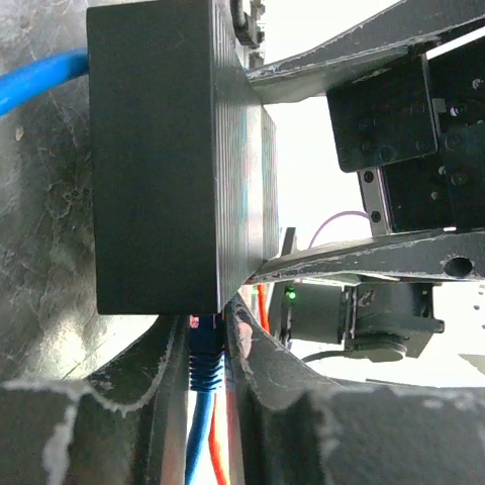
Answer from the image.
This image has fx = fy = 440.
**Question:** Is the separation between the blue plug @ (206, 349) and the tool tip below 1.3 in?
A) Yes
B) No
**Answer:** A) Yes

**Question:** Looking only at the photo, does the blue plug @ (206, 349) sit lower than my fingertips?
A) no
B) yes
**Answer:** B) yes

